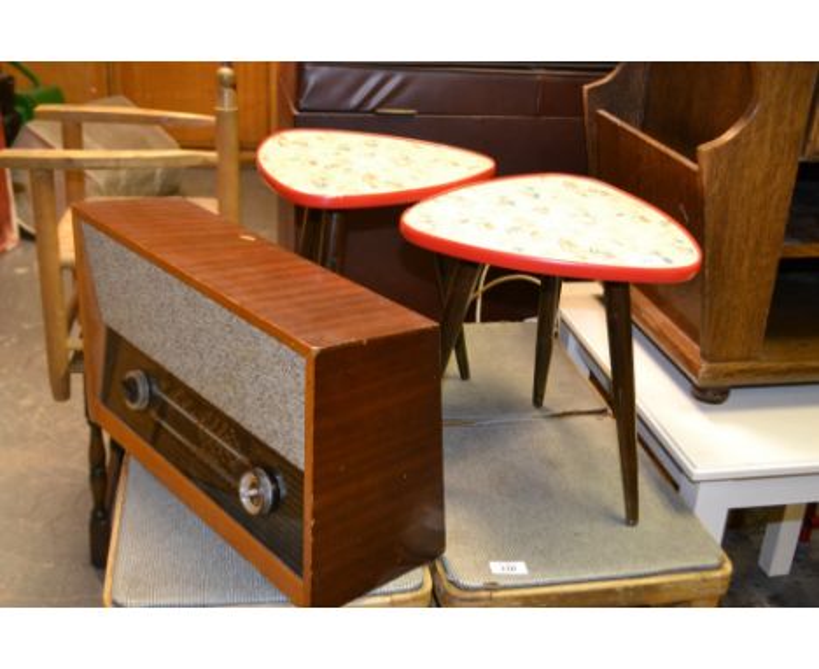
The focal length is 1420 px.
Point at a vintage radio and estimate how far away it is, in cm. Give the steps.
Location: (263, 394)
Opposite edges: (77, 205), (427, 559)
Apparent size = √((427 - 77)² + (559 - 205)²) = 498 px
Physical size ≈ 54.4 cm
Depth = focal length · physical size / apparent size = 1420 · 54.4 / 498 = 155.1 cm
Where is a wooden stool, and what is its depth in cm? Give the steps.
Location: (559, 251)
Opposite edges: (461, 188), (632, 363)
Apparent size = √((632 - 461)² + (363 - 188)²) = 245 px
Physical size ≈ 30.2 cm
Depth = focal length · physical size / apparent size = 1420 · 30.2 / 245 = 175.0 cm
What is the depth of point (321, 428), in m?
1.436
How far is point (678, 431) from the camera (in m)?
1.973
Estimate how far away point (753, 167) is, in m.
1.872
